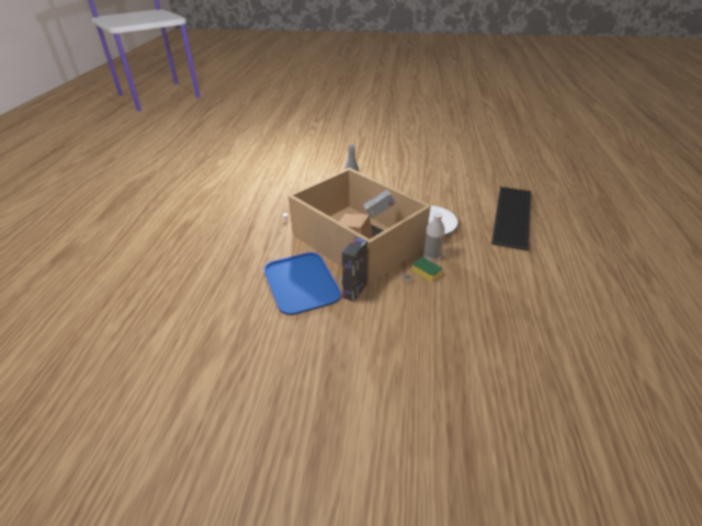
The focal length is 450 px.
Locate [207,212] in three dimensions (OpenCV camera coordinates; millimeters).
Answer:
(-581, -207, 1815)

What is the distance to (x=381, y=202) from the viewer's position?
1486 mm

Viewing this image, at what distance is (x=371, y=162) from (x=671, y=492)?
1657 millimetres

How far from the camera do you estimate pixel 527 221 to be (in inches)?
67.28

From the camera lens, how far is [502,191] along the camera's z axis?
189.5 cm

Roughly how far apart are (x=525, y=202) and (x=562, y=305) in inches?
23.20

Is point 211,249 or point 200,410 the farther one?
point 211,249

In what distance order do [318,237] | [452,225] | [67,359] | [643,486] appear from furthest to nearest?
[452,225], [318,237], [67,359], [643,486]

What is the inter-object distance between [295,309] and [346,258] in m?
0.230

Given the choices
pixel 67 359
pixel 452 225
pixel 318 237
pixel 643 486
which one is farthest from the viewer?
pixel 452 225

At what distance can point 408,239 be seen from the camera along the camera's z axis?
1.509 meters

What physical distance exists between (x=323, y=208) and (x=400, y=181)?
1.515 feet

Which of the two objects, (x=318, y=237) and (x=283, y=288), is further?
(x=318, y=237)

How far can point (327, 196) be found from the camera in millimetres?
1712

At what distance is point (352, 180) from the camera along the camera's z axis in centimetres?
174.2

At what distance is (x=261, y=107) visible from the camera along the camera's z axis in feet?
9.051

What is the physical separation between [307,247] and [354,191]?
0.317m

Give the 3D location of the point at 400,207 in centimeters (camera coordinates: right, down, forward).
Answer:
(18.0, -20.0, 161.2)

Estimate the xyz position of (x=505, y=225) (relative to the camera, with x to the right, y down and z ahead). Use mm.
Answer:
(584, -143, 1695)

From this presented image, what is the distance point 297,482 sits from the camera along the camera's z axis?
3.139 feet

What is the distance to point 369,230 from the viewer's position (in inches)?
61.72

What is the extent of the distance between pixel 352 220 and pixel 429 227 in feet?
0.860
